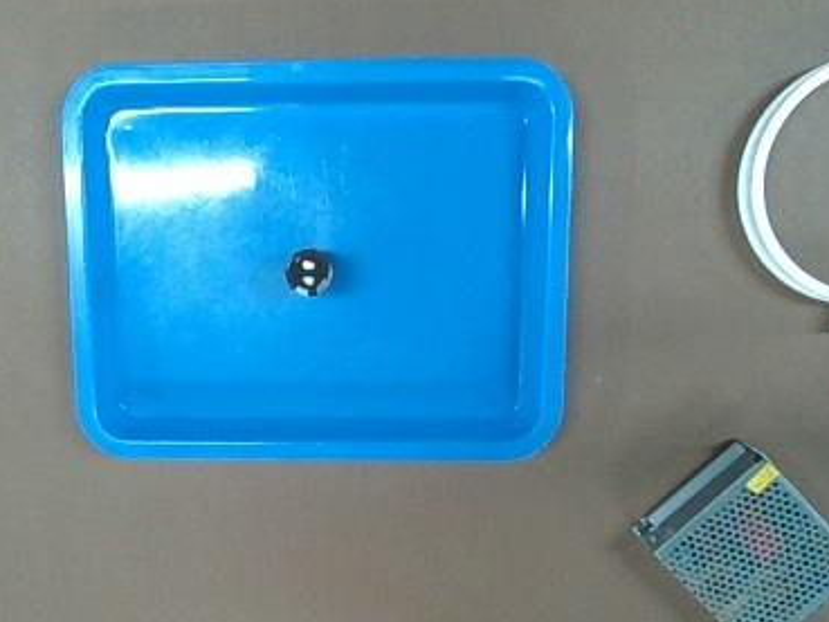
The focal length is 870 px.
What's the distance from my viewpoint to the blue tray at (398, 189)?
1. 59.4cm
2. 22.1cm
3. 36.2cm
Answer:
1.
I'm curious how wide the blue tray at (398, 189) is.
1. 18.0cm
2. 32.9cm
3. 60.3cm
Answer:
2.
